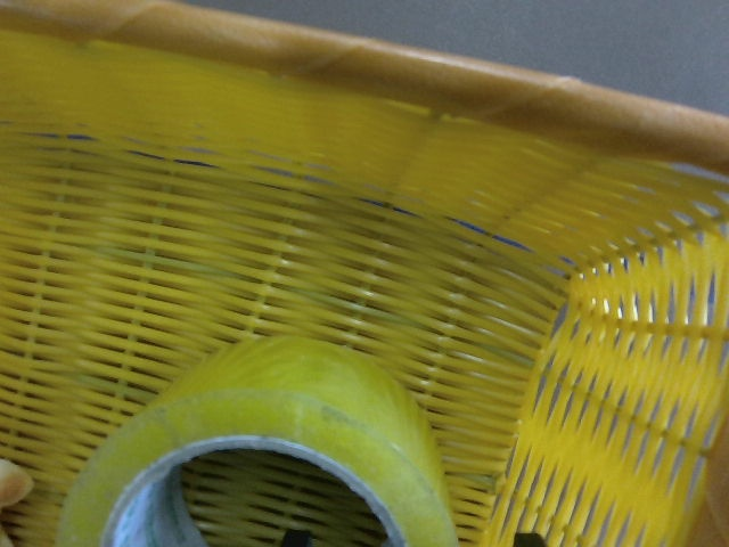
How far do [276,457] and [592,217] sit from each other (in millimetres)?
130

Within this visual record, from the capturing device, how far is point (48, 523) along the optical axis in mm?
194

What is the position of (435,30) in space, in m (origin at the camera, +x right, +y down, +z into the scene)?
(0.023, -0.081, 0.176)

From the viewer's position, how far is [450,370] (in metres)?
0.18

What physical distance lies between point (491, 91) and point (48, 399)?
182mm

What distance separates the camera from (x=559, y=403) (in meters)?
0.17

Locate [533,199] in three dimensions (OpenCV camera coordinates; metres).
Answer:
(0.047, -0.020, 0.148)

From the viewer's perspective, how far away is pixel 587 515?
0.496ft

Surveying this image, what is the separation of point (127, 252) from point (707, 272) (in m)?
0.17

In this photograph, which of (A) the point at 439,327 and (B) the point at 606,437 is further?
(A) the point at 439,327

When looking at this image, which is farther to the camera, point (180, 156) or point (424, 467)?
point (180, 156)

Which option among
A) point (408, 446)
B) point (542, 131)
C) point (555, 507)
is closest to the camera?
point (542, 131)

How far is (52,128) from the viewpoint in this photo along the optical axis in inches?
6.68

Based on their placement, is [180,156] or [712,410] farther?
[180,156]

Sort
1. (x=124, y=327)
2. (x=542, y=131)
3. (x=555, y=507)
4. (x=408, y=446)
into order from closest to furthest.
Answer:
(x=542, y=131)
(x=408, y=446)
(x=555, y=507)
(x=124, y=327)

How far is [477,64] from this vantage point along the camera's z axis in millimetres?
112

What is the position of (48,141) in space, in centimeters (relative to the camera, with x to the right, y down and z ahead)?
(-10.7, -4.4, 17.6)

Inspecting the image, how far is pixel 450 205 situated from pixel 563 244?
0.04 metres

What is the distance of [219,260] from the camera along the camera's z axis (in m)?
0.18

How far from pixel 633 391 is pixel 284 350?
0.10 meters

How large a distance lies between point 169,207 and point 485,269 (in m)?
0.11

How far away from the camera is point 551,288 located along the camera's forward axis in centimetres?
17.2

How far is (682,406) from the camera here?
133 mm
